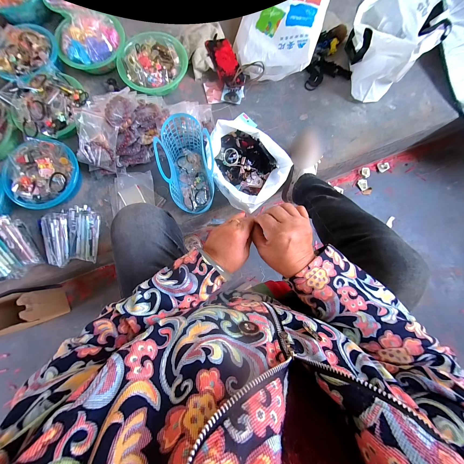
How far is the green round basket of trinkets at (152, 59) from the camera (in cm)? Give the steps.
Edges: (116, 62), (188, 62)
Real size ≈ 26.3 cm
Size in pixels = 188 - 116 = 72 px
Focal length ≈ 200 px
Depth = focal length * real size / size in pixels = 200 * 26.3 / 72 = 73.1 cm
